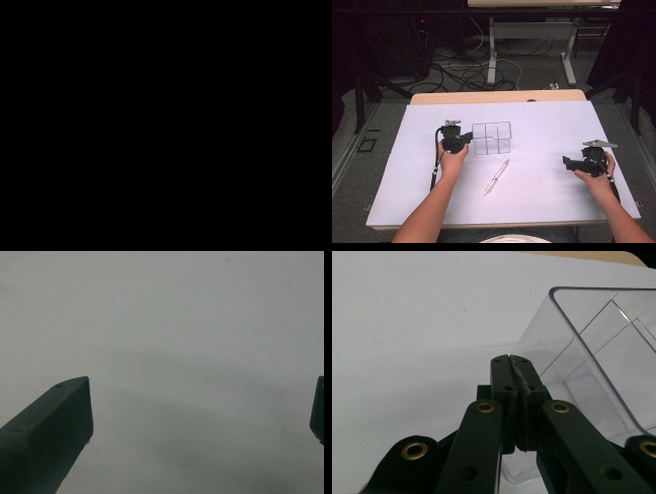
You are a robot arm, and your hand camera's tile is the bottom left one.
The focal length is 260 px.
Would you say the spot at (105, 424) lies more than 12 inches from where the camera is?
No

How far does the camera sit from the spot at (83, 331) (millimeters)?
172 millimeters

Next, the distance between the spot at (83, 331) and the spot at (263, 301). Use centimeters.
12.2 centimeters

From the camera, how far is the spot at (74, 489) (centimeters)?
11.9 centimeters

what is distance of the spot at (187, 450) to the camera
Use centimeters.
12.2 centimeters

